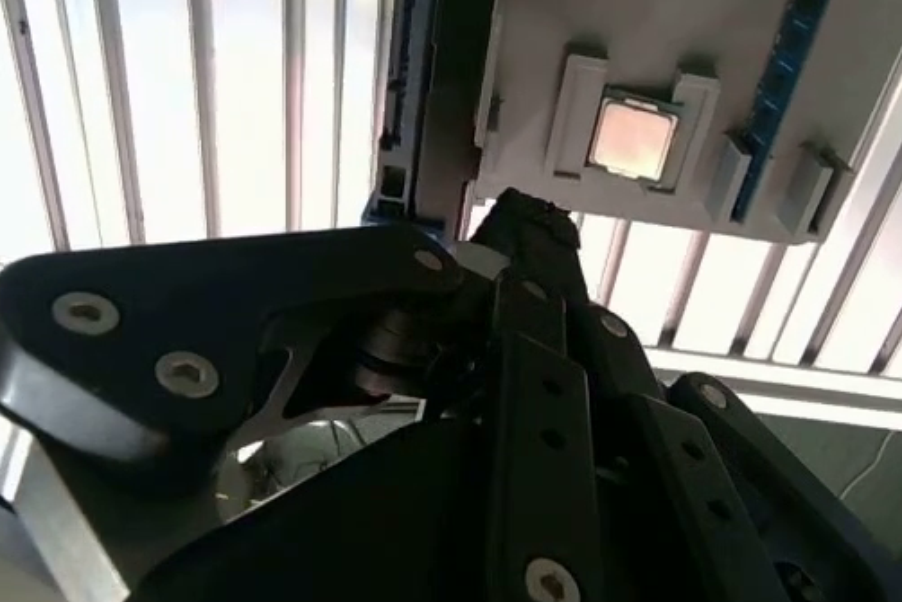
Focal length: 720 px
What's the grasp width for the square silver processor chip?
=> Approximately 3.2 cm.
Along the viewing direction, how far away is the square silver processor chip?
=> Approximately 30.5 cm.
